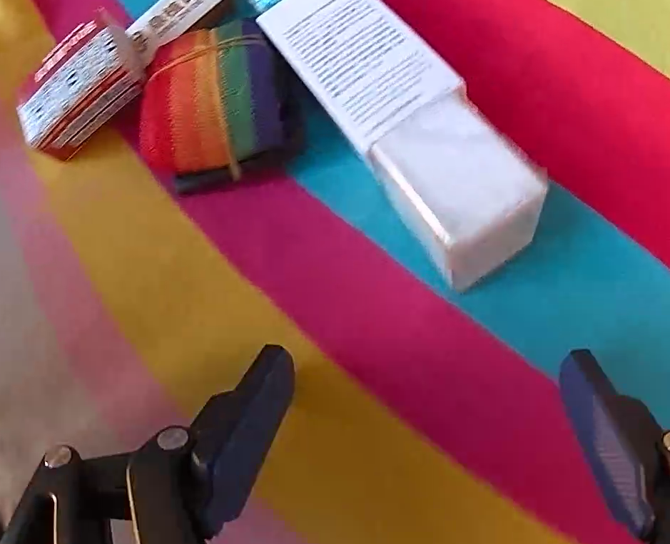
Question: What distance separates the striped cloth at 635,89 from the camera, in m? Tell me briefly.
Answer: Looks like 0.142 metres.

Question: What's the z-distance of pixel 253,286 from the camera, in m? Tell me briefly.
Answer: Somewhere near 0.157 metres.

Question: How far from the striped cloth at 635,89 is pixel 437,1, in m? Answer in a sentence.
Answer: It comes to 0.098 metres.

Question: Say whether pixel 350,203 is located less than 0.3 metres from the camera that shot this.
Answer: Yes.

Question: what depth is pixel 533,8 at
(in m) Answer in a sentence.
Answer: The depth is 0.158 metres.

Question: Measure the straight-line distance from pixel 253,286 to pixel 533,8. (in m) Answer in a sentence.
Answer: My estimate is 0.169 metres.

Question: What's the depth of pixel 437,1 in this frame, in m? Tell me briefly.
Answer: Somewhere near 0.170 metres.

